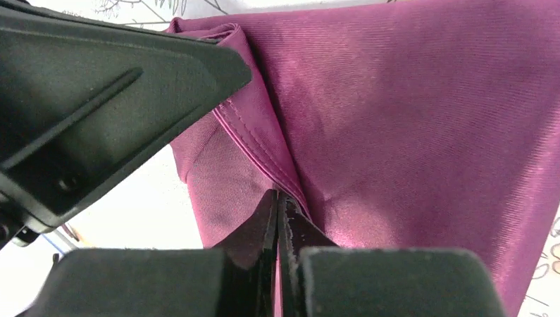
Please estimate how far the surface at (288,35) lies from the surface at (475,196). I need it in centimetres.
8.4 centimeters
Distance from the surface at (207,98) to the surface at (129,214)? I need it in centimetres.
24.7 centimeters
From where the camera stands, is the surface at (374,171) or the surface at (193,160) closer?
the surface at (374,171)
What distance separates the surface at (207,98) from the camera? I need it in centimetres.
10.0 centimeters
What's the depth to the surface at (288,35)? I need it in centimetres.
11.0 centimeters
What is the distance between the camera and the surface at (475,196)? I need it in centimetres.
9.8 centimeters
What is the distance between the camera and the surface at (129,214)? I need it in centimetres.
30.0 centimeters
